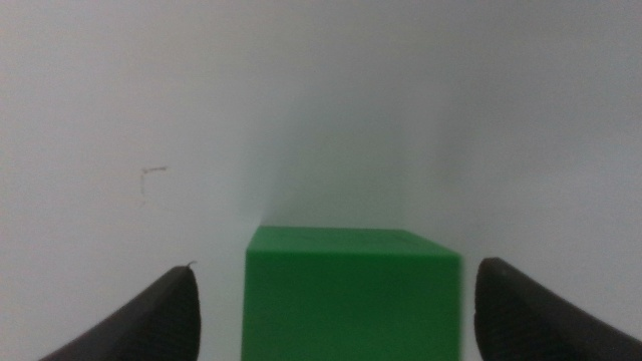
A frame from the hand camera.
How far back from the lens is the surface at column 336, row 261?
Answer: 11.3 cm
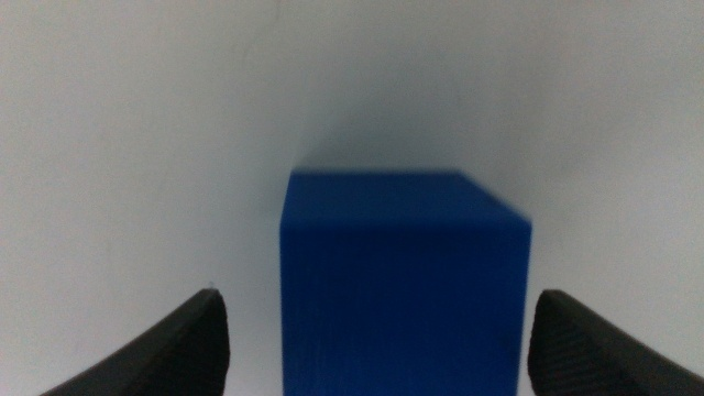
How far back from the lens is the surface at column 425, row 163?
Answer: 14.6 cm
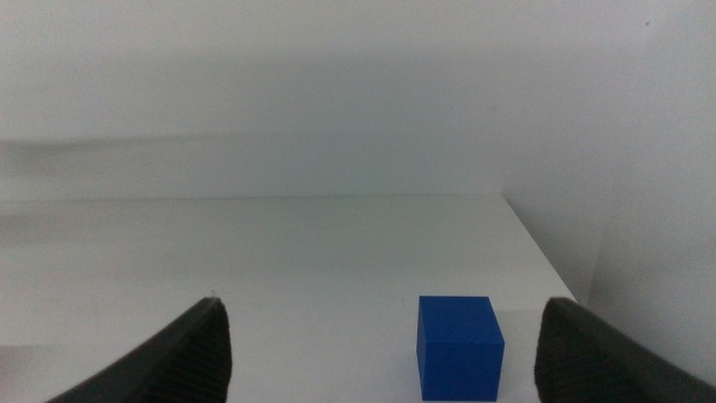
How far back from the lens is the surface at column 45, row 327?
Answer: 41.7 cm
